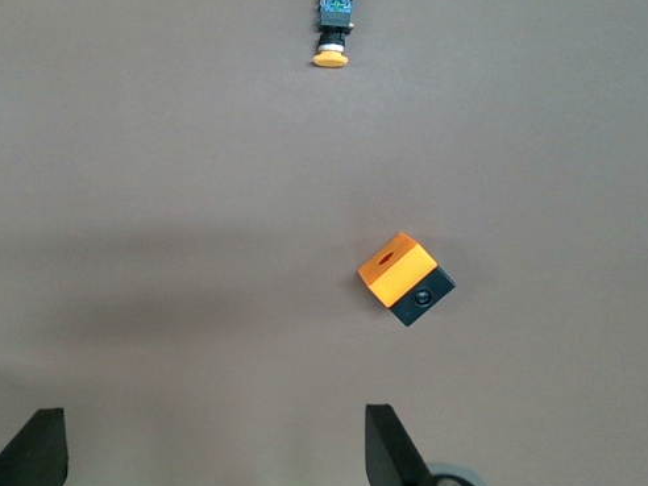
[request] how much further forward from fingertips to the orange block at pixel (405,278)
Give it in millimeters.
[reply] Roughly 383 millimeters ahead of the tips.
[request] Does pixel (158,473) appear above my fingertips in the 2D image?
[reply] No.
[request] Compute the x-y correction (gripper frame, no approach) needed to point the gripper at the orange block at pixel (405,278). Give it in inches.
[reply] Go 7.2 inches to the right and 1.5 inches down.
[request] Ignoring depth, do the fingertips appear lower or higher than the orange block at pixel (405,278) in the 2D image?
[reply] The fingertips are lower in the 2D image.
